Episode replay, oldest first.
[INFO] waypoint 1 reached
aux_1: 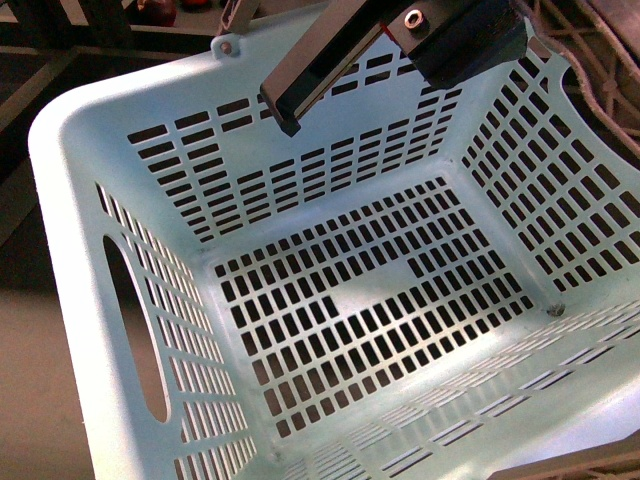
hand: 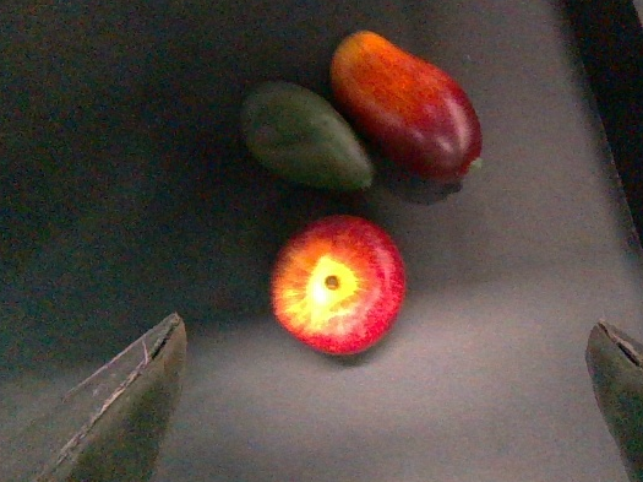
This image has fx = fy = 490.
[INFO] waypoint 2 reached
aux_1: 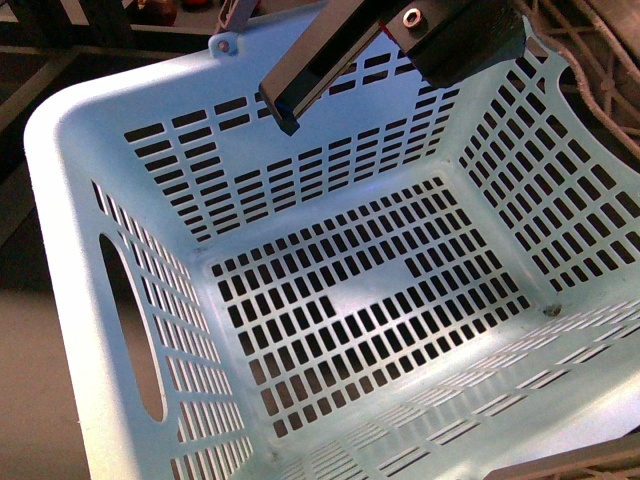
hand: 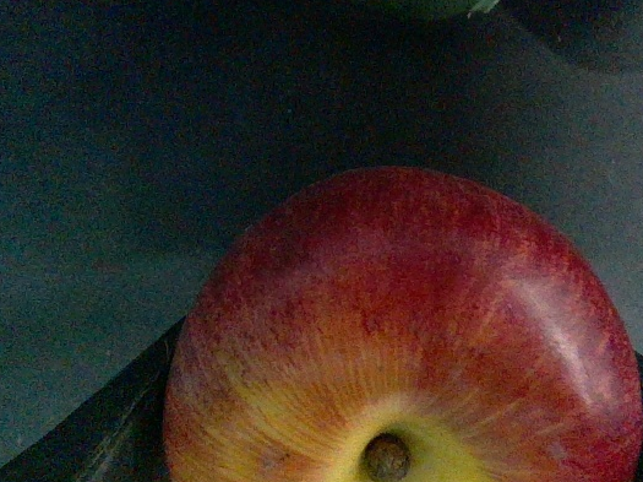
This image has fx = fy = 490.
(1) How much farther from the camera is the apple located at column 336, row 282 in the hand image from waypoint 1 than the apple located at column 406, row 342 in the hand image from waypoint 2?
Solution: 19.4 cm
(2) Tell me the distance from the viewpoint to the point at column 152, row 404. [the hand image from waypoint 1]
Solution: 8.6 cm
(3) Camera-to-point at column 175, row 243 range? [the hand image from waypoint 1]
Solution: 34.3 cm
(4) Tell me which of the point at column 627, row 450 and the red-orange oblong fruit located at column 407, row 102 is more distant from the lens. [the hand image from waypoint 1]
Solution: the red-orange oblong fruit located at column 407, row 102
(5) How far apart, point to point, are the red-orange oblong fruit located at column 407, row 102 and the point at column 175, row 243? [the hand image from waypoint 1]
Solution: 18.2 cm
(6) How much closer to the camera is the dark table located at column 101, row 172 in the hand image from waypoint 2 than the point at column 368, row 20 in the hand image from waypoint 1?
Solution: 24.8 cm
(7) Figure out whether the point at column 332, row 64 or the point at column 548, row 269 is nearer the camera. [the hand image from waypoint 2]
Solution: the point at column 548, row 269
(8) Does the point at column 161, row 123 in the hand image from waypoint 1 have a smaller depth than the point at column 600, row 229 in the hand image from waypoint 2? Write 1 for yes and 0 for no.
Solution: 0
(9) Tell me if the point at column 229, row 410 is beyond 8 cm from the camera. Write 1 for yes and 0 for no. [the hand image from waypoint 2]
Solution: 0
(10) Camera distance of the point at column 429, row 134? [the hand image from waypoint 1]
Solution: 28.8 cm
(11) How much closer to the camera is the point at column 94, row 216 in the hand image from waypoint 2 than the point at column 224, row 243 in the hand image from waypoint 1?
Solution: 20.6 cm
